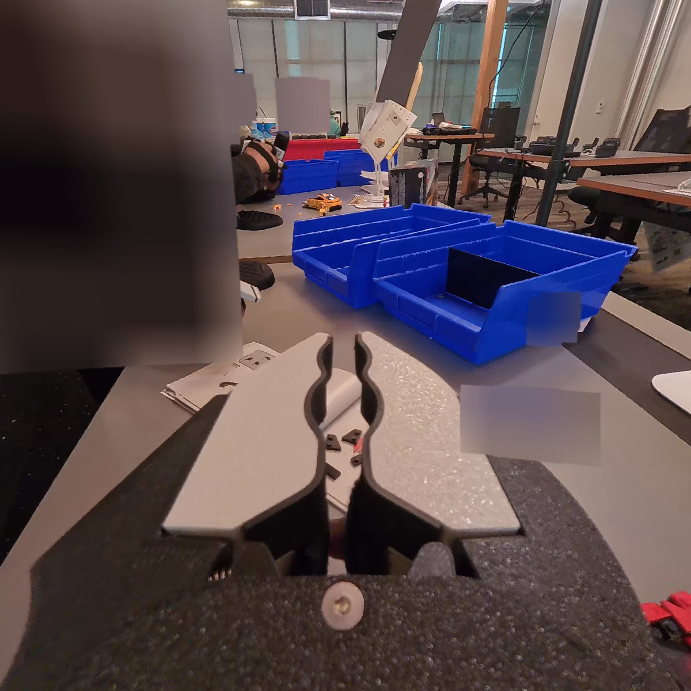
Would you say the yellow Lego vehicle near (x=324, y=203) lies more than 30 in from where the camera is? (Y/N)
Y.
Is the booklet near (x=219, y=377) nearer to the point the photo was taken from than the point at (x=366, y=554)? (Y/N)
N.
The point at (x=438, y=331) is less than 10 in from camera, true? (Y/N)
N.
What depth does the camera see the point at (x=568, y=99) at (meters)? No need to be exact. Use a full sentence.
Looking through the camera, the point at (x=568, y=99) is about 0.69 m away.
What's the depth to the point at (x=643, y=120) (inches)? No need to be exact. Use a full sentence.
Along the camera's viewing axis, the point at (x=643, y=120) is 179 in out.
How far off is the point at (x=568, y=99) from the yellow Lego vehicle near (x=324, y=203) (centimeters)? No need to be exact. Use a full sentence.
Going straight from the yellow Lego vehicle near (x=324, y=203) to the point at (x=568, y=99) covers 66 cm.
